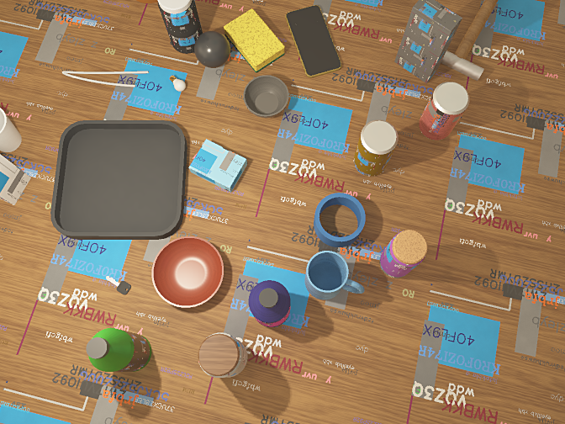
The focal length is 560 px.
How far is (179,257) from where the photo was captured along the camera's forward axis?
1041 millimetres

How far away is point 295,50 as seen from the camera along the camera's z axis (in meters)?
1.165

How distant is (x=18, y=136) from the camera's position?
3.615ft

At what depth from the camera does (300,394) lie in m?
0.976

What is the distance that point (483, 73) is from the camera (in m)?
1.146

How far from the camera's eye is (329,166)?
1.094m

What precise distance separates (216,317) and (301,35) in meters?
0.601

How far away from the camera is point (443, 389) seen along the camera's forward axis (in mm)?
976

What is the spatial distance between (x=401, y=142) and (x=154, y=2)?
605 millimetres

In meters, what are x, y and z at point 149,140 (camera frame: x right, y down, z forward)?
(-0.264, -0.141, 1.110)

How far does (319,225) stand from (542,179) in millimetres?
454

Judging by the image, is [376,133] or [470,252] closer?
[376,133]

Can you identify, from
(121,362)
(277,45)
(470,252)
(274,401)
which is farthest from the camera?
(277,45)

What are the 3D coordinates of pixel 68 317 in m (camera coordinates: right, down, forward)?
(-0.388, 0.191, 1.019)

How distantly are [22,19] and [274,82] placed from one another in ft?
1.840

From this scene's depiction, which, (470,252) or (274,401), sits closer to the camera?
(274,401)

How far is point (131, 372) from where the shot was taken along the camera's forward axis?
3.251 ft
